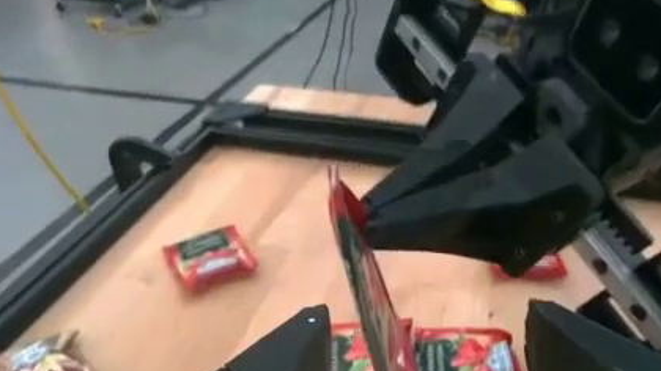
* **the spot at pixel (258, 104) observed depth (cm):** 65.7
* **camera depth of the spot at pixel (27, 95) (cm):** 298.8
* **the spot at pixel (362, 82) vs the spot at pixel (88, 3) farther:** spot at pixel (88, 3)
